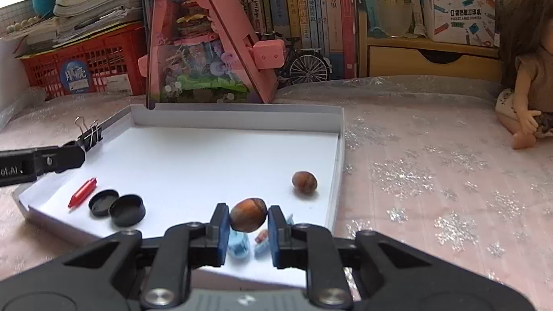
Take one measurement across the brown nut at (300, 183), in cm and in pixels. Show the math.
Physical size ≈ 2.1 cm
Edges: (292, 183), (317, 183)
Apparent size = 317 - 292 = 25 px
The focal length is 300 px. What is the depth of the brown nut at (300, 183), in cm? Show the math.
Distance = focal length * physical size / apparent size = 300 * 2.1 / 25 = 25.2 cm
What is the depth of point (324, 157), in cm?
29.4
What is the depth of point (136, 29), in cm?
48.0
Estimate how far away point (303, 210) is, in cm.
23.5
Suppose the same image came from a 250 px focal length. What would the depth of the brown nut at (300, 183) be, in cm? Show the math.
Distance = focal length * physical size / apparent size = 250 * 2.1 / 25 = 21.0 cm
